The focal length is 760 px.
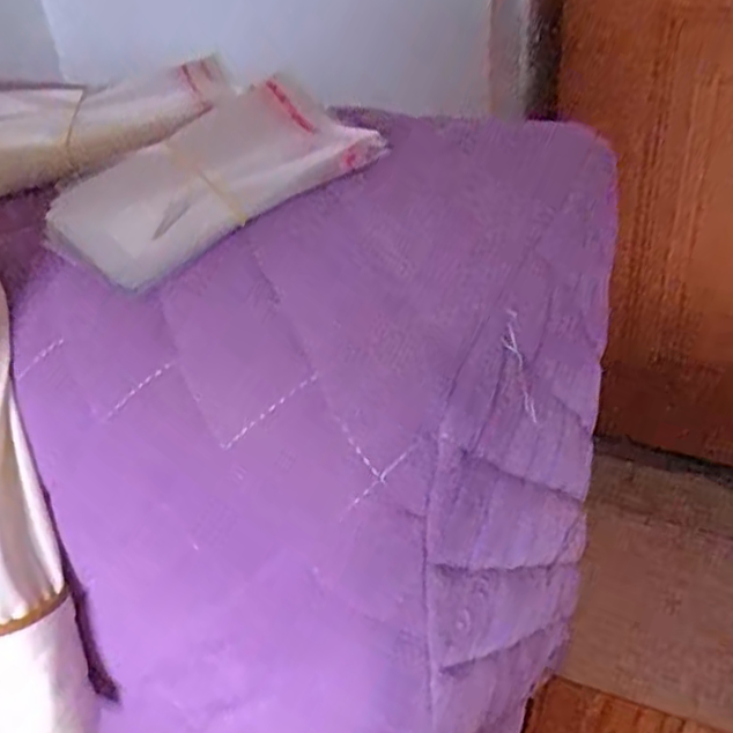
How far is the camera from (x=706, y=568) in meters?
1.120

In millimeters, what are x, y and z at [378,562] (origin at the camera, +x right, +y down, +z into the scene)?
(3, 49, 190)

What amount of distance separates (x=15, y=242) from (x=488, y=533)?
187 millimetres

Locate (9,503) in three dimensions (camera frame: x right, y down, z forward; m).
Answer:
(-0.111, 0.043, 0.237)

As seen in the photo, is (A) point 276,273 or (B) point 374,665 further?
(A) point 276,273

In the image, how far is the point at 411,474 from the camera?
18.4 cm

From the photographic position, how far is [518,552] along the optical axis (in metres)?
0.261

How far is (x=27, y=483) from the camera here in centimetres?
23.9

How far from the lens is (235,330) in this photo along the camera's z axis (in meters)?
0.215

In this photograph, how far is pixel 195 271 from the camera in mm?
234

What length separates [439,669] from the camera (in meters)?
0.220

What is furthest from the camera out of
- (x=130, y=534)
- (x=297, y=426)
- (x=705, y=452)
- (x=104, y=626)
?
(x=705, y=452)

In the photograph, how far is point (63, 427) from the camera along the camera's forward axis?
228mm

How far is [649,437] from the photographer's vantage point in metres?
1.170

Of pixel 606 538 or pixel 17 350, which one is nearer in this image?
pixel 17 350

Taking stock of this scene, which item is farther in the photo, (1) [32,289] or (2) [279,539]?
(1) [32,289]

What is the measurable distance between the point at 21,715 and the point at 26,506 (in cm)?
6.7

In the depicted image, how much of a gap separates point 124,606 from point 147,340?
87mm

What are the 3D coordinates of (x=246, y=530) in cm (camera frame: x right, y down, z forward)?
(-3.1, 4.3, 19.9)

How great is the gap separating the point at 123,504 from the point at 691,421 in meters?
1.026

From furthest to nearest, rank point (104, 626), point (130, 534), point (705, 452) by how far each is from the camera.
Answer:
point (705, 452), point (104, 626), point (130, 534)

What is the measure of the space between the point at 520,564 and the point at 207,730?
117 mm

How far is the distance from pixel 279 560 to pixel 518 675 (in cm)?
15.4
